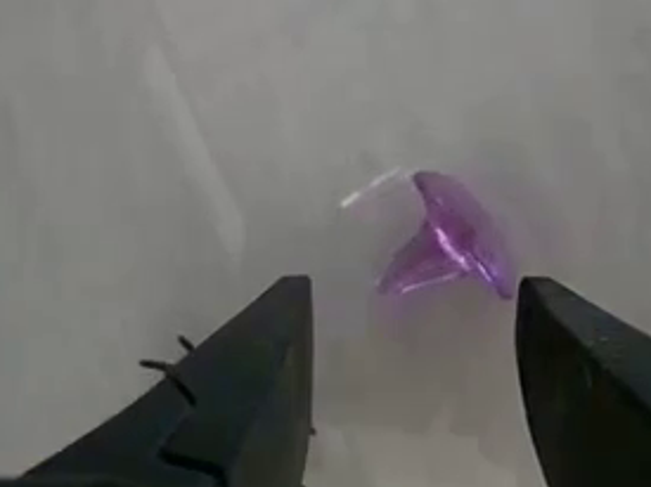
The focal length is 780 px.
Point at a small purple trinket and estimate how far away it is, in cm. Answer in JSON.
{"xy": [455, 247], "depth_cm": 13.1}
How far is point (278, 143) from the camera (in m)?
0.137
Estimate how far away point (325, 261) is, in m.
0.135
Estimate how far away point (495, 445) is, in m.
0.130
